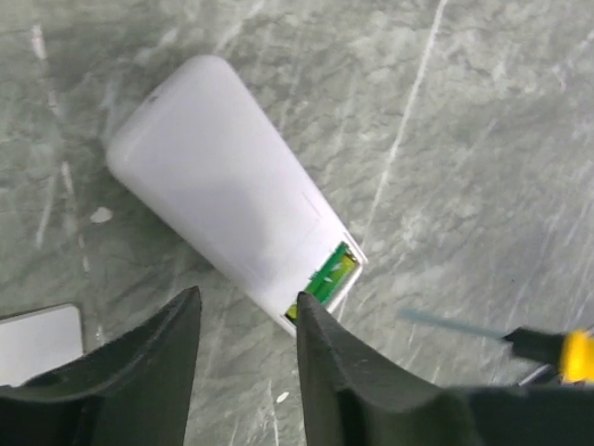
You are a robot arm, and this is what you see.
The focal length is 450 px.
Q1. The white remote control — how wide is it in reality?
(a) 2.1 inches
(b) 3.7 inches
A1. (a)

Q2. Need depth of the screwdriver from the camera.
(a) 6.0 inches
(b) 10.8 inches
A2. (a)

